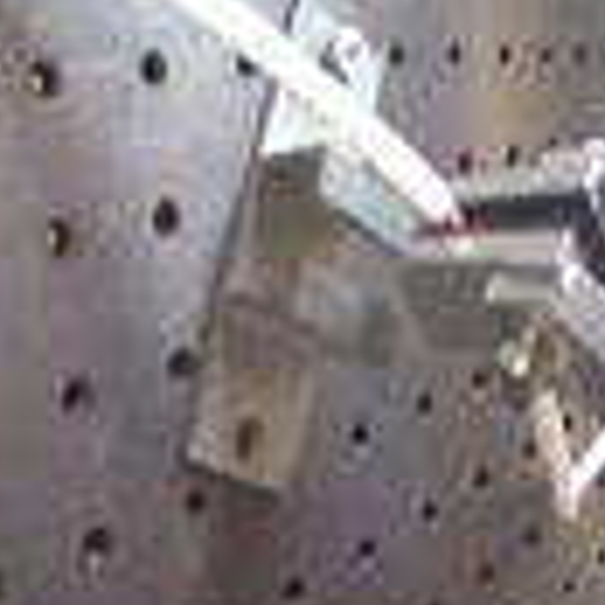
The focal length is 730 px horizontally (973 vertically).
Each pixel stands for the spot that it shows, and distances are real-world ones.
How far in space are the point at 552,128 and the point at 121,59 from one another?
0.157m

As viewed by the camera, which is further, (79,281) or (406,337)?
(406,337)

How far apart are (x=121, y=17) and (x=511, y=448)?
158 mm

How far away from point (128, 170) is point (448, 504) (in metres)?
0.122

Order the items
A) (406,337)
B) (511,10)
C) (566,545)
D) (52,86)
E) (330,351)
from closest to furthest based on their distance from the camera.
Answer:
1. (52,86)
2. (330,351)
3. (406,337)
4. (511,10)
5. (566,545)

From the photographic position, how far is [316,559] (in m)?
0.183

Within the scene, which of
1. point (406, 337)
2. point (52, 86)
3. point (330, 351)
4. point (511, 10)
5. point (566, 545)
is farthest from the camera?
point (566, 545)

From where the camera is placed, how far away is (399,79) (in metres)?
0.195

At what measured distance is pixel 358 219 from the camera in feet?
0.495

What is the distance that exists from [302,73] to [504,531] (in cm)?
15.3

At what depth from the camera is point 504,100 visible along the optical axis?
0.224 m

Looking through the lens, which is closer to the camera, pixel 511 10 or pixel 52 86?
pixel 52 86

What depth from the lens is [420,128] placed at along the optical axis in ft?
0.659

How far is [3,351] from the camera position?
133 mm

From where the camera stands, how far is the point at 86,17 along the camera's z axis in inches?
5.54

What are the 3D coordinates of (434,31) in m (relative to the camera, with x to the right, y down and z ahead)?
(0.038, -0.059, 0.203)

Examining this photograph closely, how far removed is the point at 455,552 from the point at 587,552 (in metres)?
0.084

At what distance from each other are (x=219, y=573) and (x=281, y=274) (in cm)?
5.4

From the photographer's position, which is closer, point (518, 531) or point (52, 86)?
point (52, 86)

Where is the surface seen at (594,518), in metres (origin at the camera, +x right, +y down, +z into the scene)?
(0.115, 0.064, 0.268)

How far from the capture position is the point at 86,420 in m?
0.144

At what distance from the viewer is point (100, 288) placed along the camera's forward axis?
0.477ft

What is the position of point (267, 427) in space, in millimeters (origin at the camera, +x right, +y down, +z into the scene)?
(-8, 22, 168)
